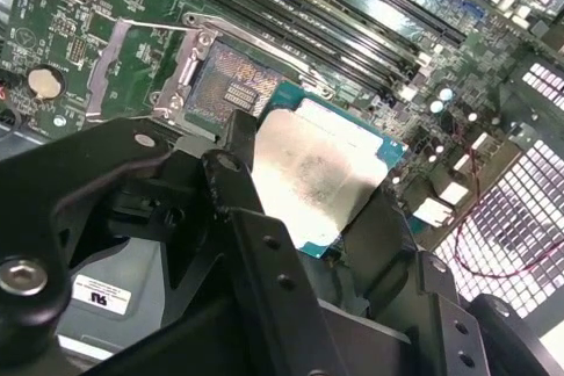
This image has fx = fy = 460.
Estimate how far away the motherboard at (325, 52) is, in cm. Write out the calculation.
Real size ≈ 32.5 cm
Opposite edges: (4, 52), (525, 52)
Size in pixels = 525 − 4 = 521 px
Distance from the camera = focal length × real size ÷ size in pixels = 460 × 32.5 ÷ 521 = 28.7 cm
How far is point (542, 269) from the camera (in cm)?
23.1
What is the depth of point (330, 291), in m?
0.344
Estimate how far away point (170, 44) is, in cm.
28.2
